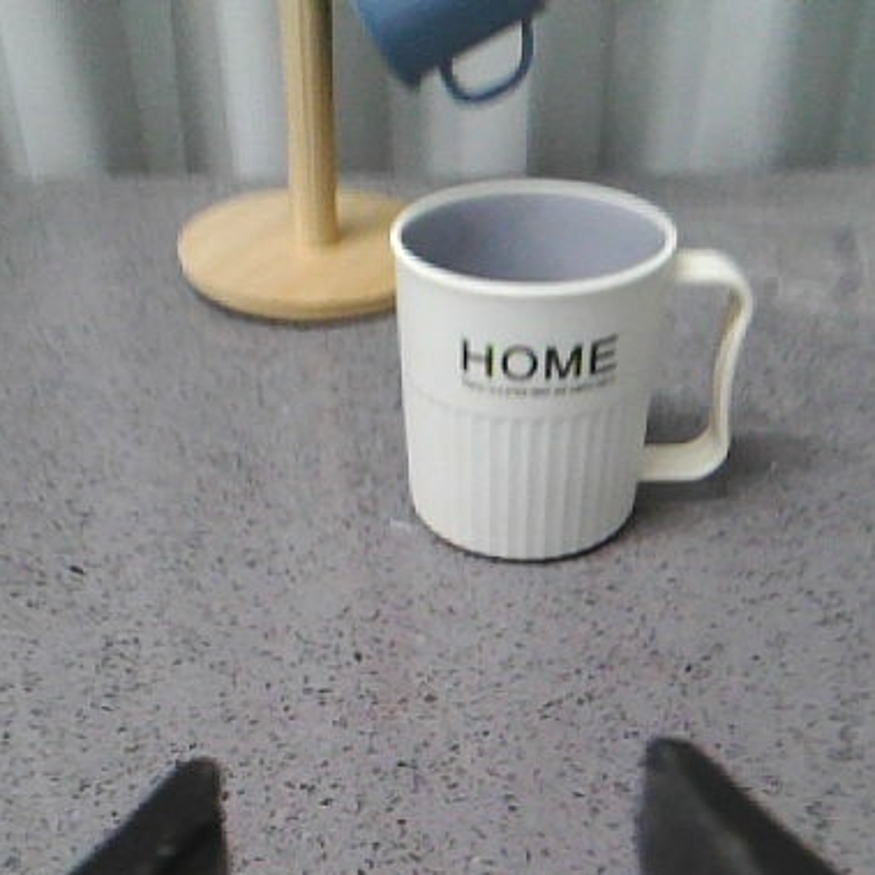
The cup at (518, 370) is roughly 0.104 metres across.
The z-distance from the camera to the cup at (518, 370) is 0.316 metres.
